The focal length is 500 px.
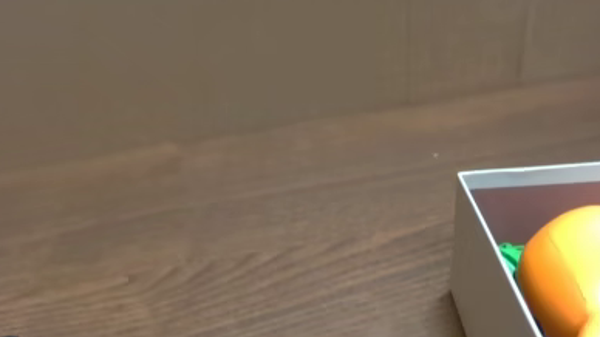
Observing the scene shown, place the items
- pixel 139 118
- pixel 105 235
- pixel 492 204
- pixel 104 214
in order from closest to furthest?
pixel 492 204
pixel 105 235
pixel 104 214
pixel 139 118

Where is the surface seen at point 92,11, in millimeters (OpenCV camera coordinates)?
(-217, -163, 518)

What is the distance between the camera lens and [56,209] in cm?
49.4

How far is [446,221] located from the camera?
0.41 meters

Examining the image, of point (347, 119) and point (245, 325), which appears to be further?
point (347, 119)

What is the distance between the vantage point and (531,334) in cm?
19.7

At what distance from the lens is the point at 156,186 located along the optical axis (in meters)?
0.51

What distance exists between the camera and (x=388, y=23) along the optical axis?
1.903ft

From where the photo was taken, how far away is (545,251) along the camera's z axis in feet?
0.82

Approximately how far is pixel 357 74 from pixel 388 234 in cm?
25.6

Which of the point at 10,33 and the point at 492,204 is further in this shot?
the point at 10,33

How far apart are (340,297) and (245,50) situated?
32.4 centimetres

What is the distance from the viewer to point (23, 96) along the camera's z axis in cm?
54.6

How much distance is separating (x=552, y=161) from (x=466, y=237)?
0.24 metres

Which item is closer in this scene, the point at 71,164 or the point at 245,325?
the point at 245,325

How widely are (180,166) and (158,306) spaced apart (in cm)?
22.0

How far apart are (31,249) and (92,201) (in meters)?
0.08

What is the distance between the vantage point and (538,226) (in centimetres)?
31.5

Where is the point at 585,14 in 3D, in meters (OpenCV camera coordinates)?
(0.340, -0.184, 0.618)

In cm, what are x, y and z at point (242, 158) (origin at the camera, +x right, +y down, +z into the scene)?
(-6.4, -1.1, 54.8)

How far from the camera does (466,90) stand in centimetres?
63.6

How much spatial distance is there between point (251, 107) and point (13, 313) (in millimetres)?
335

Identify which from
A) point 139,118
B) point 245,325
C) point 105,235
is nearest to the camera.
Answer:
point 245,325
